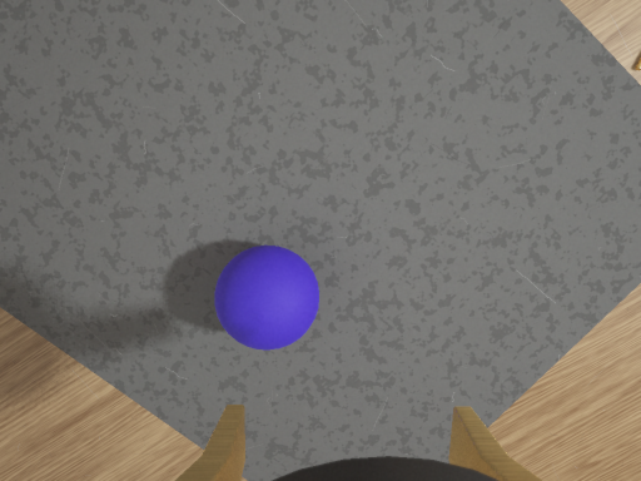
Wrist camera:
Operator: Camera-to-spot at pixel (480, 115) range, in centimetres?
Robot: 23.5 cm.
Operator: Camera-to-spot at pixel (29, 318) range, in centimetres?
Robot: 25.9 cm.
Operator: Camera-to-ball seen at (267, 297) range, in centimetres?
Robot: 19.9 cm.
Operator: Camera-to-spot at pixel (540, 337) range, in centimetres?
Robot: 26.5 cm.
